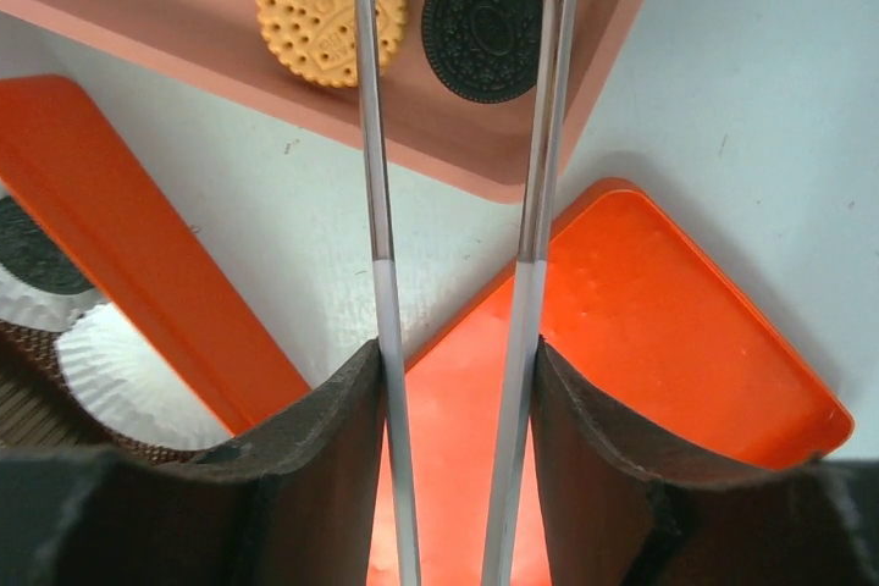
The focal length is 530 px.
To tow the black cookie seen at (27, 253) farther from the orange cookie seen at (307, 25), which way should the robot drag it, right or left? Answer: left
From the camera's perspective, should a hand pushing the orange cookie seen at (307, 25) sideways toward the gripper start on its left or right side? Answer: left
To line up the gripper with the black cookie seen at (27, 253), which way, left or right, should the gripper be moved in the camera's view? Answer: left
